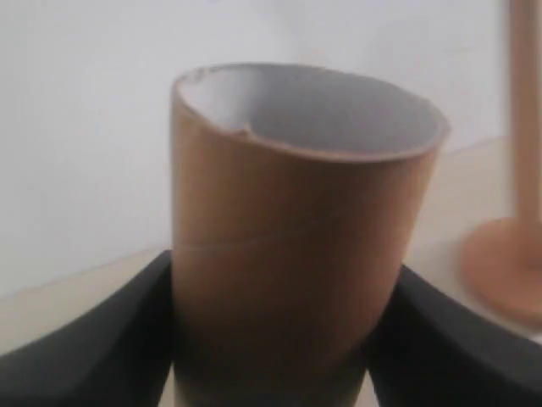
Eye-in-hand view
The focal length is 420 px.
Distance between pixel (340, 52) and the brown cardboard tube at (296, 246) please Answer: 0.447 metres
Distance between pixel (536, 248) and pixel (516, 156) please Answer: 0.108 metres
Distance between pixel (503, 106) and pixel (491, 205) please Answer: 0.147 metres
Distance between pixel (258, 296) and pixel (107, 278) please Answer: 0.610 metres
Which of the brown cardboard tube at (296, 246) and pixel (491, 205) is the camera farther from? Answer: pixel (491, 205)
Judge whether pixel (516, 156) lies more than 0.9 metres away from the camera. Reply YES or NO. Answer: NO
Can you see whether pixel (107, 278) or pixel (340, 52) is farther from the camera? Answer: pixel (107, 278)
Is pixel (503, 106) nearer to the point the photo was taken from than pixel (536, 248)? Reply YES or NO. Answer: NO
